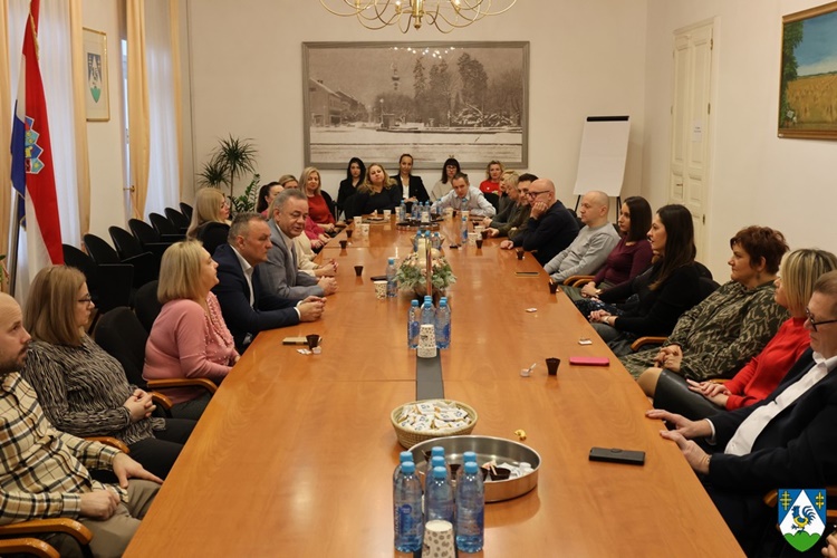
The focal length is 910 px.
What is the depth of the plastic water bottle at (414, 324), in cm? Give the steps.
Opposite edges: (414, 299), (412, 348)
Real span parallel to the image plane ≈ 21.7 cm
Span in the image = √((414 - 412)² + (348 - 299)²) = 49 px
Depth = focal length × real span / span in the image = 910 × 21.7 / 49 = 403.0 cm
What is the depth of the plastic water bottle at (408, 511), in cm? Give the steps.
Opposite edges: (407, 459), (409, 553)
Real span parallel to the image plane ≈ 21.9 cm
Span in the image = √((409 - 407)² + (553 - 459)²) = 94 px
Depth = focal length × real span / span in the image = 910 × 21.9 / 94 = 212.0 cm
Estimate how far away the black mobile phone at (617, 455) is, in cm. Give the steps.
Opposite edges: (588, 453), (645, 458)
Real span parallel to the image plane ≈ 16.7 cm
Span in the image = √((645 - 588)² + (458 - 453)²) = 57 px
Depth = focal length × real span / span in the image = 910 × 16.7 / 57 = 266.6 cm
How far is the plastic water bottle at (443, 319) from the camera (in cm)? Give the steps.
Opposite edges: (443, 296), (442, 349)
Real span parallel to the image plane ≈ 23.6 cm
Span in the image = √((443 - 442)² + (349 - 296)²) = 53 px
Depth = focal length × real span / span in the image = 910 × 23.6 / 53 = 405.2 cm
